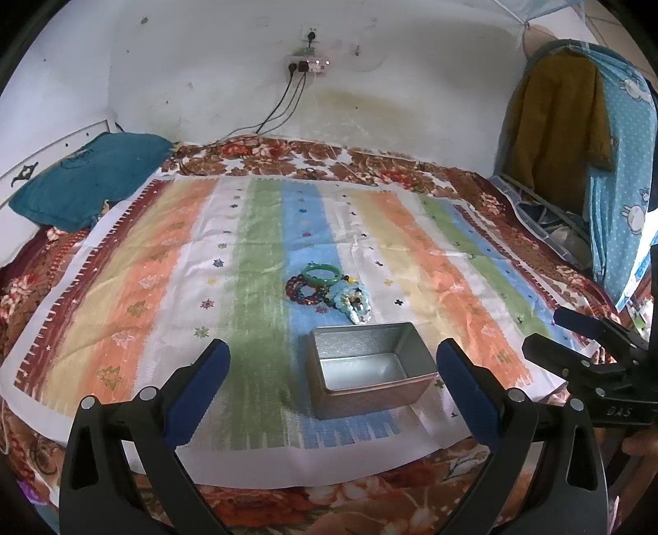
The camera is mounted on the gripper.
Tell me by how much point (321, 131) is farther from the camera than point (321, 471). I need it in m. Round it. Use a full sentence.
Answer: Depth-wise, point (321, 131) exceeds point (321, 471) by 0.81 meters.
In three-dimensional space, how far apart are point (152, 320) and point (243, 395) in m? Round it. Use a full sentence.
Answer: distance from point (152, 320) to point (243, 395) is roughly 0.19 meters
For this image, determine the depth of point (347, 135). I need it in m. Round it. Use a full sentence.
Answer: The distance between the camera and point (347, 135) comes out to 1.04 meters.
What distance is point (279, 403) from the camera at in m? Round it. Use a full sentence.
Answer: The distance between the camera and point (279, 403) comes out to 0.27 meters.
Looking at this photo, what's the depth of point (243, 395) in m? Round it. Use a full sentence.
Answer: The depth of point (243, 395) is 0.26 meters.
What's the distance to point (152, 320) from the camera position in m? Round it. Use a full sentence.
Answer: The distance between the lens and point (152, 320) is 0.31 meters.
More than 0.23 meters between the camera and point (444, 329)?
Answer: yes
